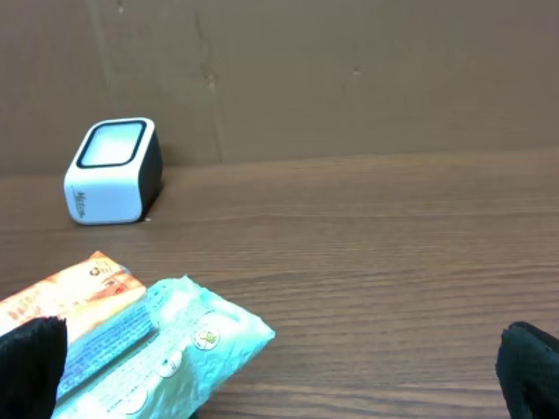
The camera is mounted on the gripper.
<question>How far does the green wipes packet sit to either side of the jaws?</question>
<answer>Left 56 millimeters</answer>
